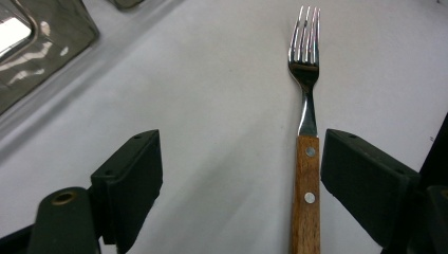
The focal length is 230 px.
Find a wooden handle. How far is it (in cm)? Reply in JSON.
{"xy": [305, 230], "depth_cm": 12.5}
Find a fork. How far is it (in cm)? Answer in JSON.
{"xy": [303, 49], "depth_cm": 18.3}
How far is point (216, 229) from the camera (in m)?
0.131
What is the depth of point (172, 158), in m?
0.144
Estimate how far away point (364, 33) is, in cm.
19.5
